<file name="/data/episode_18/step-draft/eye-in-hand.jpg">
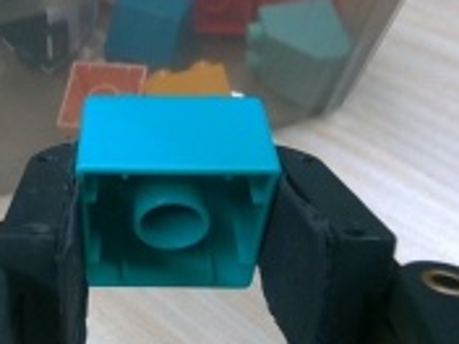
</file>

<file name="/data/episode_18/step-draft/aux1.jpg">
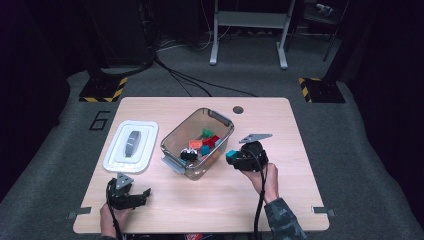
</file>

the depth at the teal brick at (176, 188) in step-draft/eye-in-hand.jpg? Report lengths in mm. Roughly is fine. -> Approximately 91 mm.
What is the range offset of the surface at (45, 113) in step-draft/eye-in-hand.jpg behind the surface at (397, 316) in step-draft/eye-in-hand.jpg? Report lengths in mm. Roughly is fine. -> 106 mm more distance.
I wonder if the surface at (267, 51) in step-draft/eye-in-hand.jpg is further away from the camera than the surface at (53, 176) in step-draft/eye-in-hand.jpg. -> yes
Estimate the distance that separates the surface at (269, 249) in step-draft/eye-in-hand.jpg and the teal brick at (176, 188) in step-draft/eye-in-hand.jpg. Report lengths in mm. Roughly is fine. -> About 19 mm apart.
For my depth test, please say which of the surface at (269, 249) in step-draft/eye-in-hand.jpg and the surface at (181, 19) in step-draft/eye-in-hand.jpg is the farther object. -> That's the surface at (181, 19) in step-draft/eye-in-hand.jpg.
